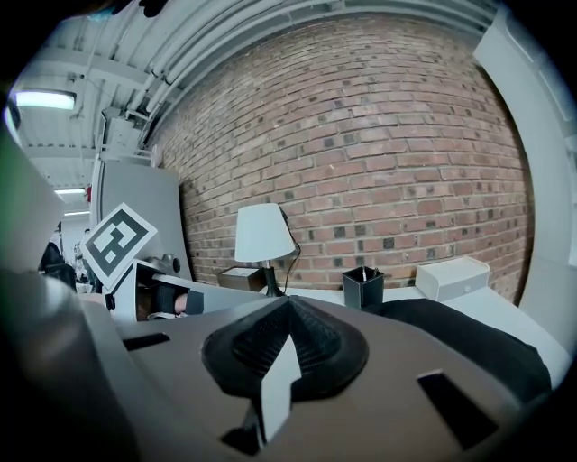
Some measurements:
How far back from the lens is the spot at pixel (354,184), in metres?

0.461

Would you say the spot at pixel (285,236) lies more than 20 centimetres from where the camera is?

yes

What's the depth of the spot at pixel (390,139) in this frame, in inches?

15.1

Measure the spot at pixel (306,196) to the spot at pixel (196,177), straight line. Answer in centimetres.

78.0

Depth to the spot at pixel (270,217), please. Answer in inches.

16.8

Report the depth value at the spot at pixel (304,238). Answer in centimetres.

55.8

